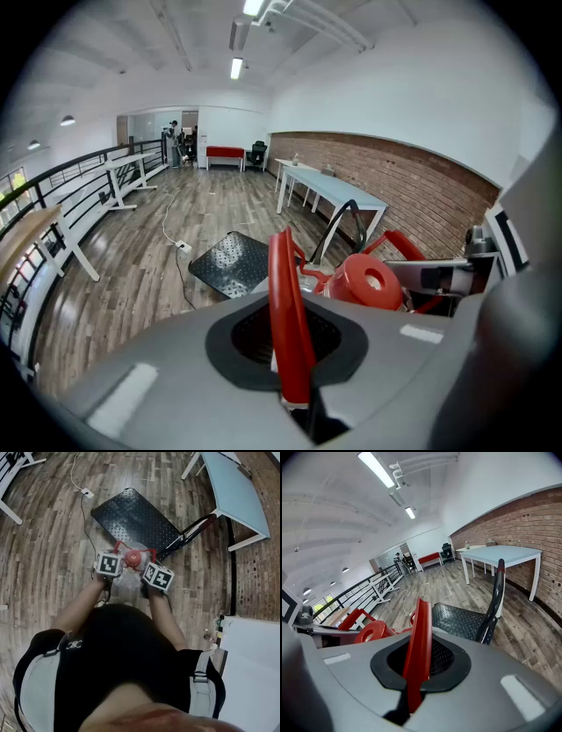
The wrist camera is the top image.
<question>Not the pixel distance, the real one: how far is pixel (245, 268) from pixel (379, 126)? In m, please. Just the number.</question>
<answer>1.95</answer>
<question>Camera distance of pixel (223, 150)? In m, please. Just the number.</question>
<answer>3.58</answer>
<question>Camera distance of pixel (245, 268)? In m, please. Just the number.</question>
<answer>0.93</answer>
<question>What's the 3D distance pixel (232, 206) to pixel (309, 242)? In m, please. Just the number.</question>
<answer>1.31</answer>
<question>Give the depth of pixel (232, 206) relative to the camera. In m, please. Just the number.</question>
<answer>2.02</answer>
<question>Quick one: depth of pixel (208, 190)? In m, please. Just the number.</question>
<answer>2.36</answer>
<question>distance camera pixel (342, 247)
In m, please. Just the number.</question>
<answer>1.62</answer>
